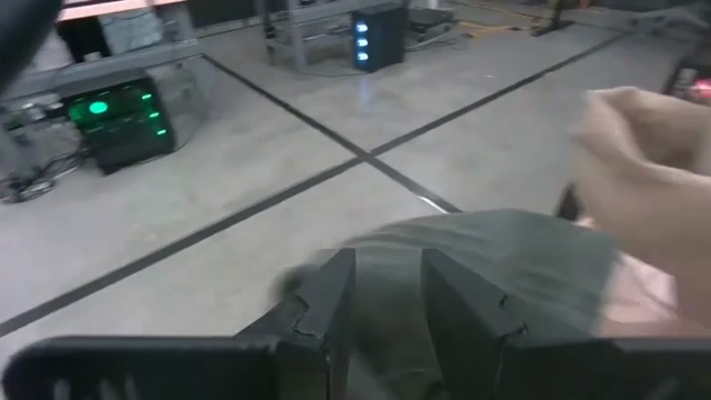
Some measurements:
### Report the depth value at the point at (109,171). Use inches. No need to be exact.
Approximately 85 in.

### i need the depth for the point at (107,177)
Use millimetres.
Approximately 2156 mm.

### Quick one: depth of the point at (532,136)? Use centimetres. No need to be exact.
Approximately 232 cm.

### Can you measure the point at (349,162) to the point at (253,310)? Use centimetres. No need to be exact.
Approximately 108 cm.

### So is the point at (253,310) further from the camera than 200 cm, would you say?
No.

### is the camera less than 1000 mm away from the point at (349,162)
No.

